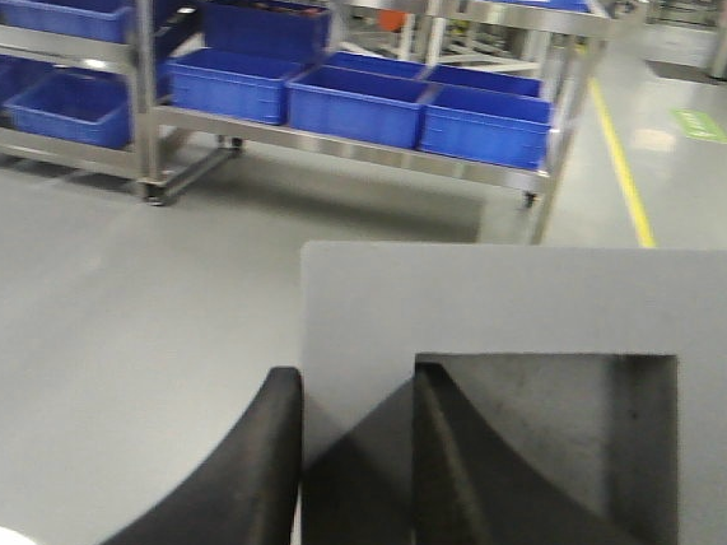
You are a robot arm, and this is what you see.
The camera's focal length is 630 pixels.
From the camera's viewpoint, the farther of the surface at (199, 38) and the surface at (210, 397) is the surface at (199, 38).
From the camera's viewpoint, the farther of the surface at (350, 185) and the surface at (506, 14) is the surface at (350, 185).
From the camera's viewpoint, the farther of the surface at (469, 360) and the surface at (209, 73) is the surface at (209, 73).
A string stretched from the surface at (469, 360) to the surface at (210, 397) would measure 1.51 meters.
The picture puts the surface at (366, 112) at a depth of 2.13 meters.
